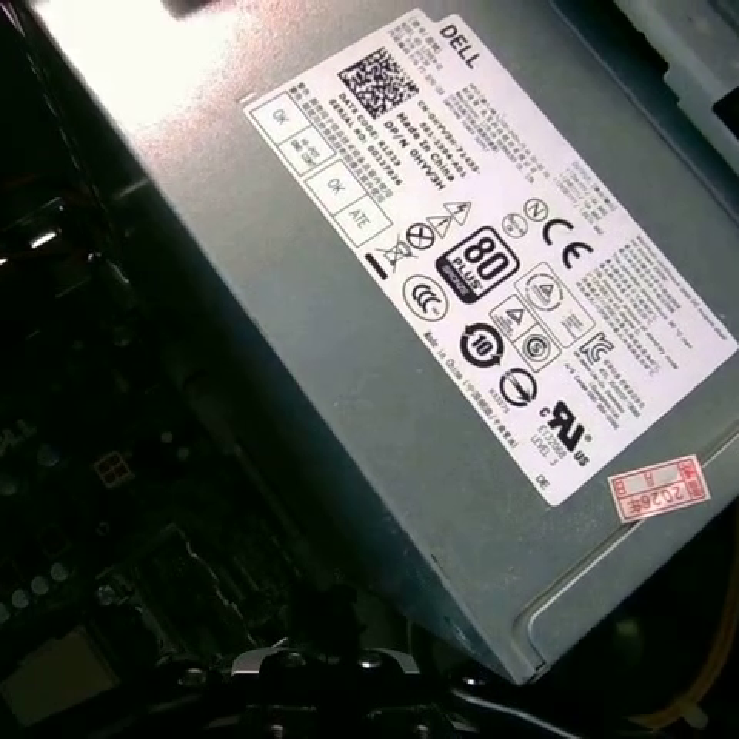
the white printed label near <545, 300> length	7.7 cm.
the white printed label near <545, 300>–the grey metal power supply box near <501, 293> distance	0.7 cm.
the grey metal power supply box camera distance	9.5 cm.
